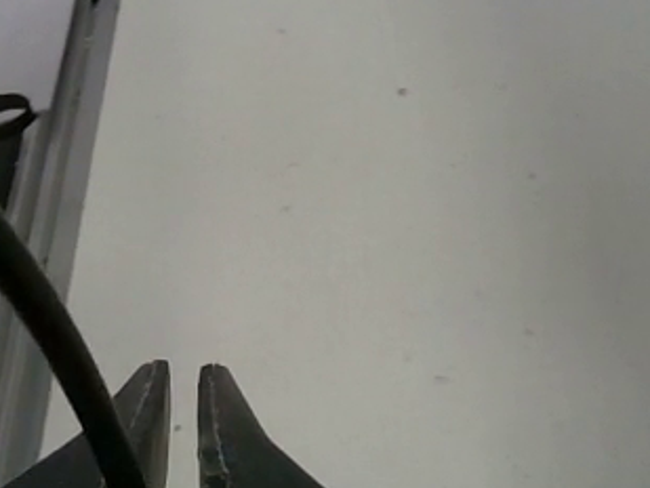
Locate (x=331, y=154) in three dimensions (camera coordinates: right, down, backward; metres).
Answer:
(0.002, -0.052, -0.493)

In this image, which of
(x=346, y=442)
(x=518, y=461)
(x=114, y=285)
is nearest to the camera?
(x=518, y=461)

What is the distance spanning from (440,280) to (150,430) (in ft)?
0.992

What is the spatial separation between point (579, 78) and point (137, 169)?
269 millimetres

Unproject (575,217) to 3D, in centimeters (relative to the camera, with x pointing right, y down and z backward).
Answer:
(12.0, -1.2, -42.0)

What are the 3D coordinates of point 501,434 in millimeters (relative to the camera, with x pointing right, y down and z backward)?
(74, 81, -355)

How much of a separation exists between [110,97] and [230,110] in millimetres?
104

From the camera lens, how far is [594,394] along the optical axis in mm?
358

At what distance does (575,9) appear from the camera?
52.0 cm

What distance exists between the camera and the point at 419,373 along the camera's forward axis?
38.4 centimetres

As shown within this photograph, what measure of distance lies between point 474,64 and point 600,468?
0.262 meters

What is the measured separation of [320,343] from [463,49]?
221 mm

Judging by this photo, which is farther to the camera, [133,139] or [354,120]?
[133,139]

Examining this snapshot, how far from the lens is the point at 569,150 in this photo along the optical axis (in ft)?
1.473

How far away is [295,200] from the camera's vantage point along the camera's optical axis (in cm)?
47.5

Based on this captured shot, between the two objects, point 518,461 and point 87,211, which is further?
point 87,211

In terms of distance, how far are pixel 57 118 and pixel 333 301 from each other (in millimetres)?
296

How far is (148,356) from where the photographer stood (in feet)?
1.404

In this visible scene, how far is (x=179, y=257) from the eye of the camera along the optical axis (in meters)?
0.470

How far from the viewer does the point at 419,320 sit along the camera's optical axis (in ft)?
1.321

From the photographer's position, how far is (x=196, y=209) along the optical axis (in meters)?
0.491

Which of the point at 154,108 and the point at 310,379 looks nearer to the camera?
the point at 310,379

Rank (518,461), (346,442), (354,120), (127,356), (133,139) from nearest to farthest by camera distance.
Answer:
(518,461) → (346,442) → (127,356) → (354,120) → (133,139)
